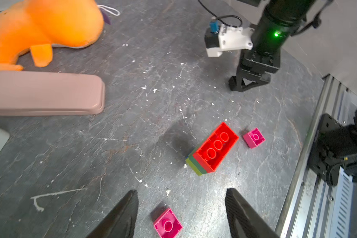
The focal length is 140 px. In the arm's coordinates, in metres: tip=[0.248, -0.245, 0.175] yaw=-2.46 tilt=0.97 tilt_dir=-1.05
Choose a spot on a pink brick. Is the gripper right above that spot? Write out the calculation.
Pink brick: at (167, 225)
Where the gripper would land: (160, 198)
Offset right in the image ≈ 0.011 m
Offset up in the image ≈ -0.032 m
Image right, in the arm's axes = (cos(yaw), sin(yaw)) = (cos(-2.46), sin(-2.46)) = (-0.777, -0.630)
Image up, in the arm's axes = (-sin(yaw), cos(yaw)) = (0.630, -0.777)
Move = offset right · image right + offset up · image up = 0.011 · (-0.777, -0.630) + (-0.032) · (0.630, -0.777) = (-0.029, 0.018) m
Goal = tip + move = (0.248, -0.245) + (-0.029, 0.018) = (0.219, -0.227) m
Distance to move = √((-0.029)² + 0.018²) = 0.034 m
Lined up (within 0.02 m)? 0.034 ≥ 0.02, so no
